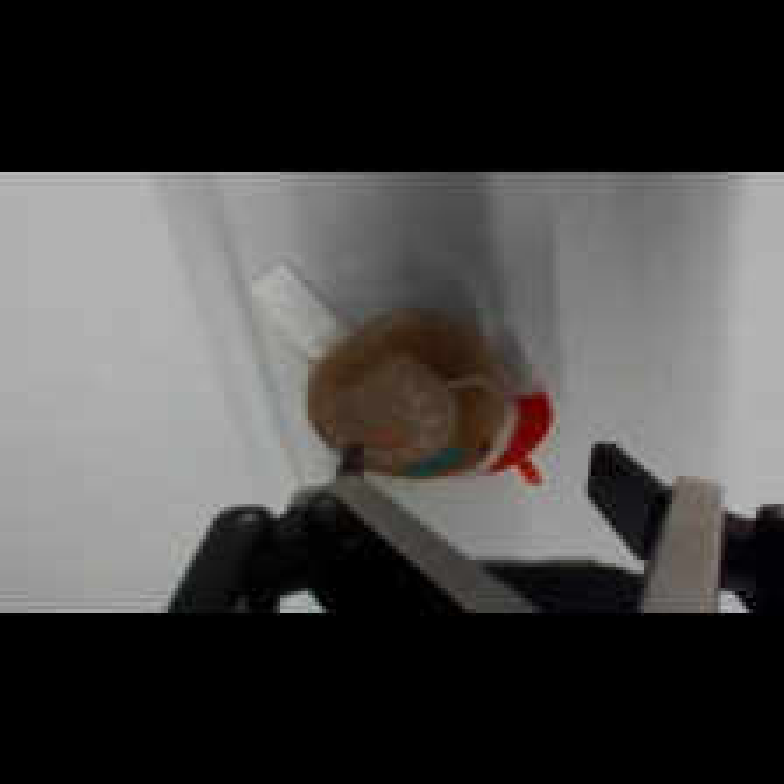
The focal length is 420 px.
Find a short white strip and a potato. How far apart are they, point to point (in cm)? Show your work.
Short white strip: at (295, 313), depth ≈ 26.7 cm
Potato: at (407, 411), depth ≈ 19.9 cm
Offset across the image ≈ 9.1 cm
Depth offset = 26.7 - 19.9 = 6.8 cm
Straight-line distance = √(offset across the image² + depth offset²) = √(9.1² + 6.8²) = 11.4 cm
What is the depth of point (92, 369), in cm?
28.3
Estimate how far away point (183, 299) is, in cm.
26.7
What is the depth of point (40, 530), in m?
0.32
